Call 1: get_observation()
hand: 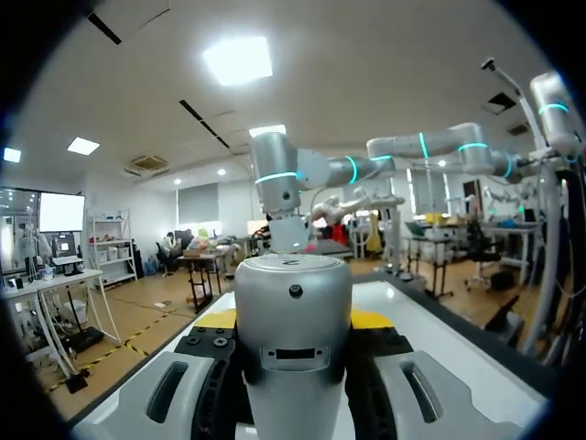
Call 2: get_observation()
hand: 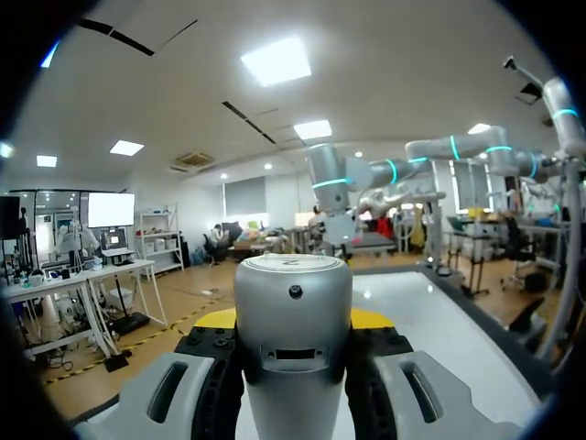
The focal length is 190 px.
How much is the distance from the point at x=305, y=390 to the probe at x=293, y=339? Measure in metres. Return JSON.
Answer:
{"estimate_m": 0.03}
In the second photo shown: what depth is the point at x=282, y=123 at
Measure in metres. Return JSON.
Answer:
{"estimate_m": 2.89}
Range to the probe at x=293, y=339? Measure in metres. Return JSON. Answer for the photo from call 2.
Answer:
{"estimate_m": 0.07}
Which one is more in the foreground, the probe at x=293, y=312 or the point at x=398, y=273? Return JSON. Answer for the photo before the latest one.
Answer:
{"estimate": "probe at x=293, y=312"}
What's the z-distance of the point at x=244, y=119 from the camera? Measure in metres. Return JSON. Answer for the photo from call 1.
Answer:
{"estimate_m": 2.54}
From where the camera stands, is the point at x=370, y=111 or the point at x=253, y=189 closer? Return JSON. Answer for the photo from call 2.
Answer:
{"estimate": "point at x=370, y=111"}
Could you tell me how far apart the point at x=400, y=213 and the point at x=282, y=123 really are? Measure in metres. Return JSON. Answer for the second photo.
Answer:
{"estimate_m": 3.36}
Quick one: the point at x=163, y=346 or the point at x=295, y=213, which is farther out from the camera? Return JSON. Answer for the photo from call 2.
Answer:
{"estimate": "point at x=295, y=213"}
